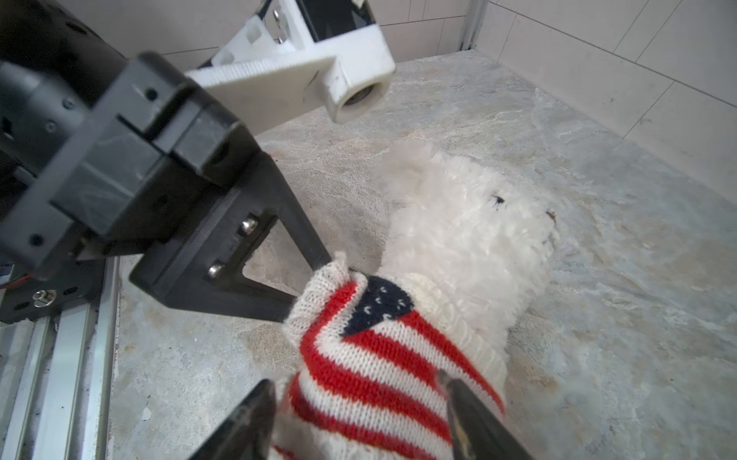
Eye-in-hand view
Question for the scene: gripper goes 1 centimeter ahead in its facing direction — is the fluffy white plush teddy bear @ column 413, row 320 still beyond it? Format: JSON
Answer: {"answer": true}
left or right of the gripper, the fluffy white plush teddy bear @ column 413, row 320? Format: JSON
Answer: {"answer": "right"}
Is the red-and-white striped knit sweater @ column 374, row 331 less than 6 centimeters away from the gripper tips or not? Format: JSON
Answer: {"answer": true}
